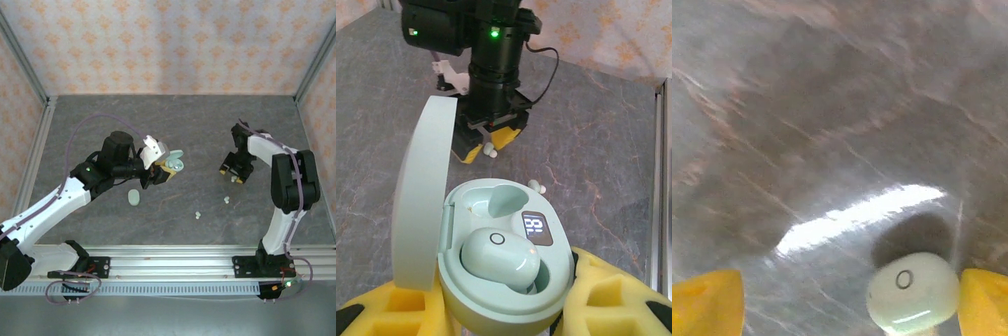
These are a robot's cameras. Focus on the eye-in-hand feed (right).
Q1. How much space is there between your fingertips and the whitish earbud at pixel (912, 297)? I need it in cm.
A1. 1.5 cm

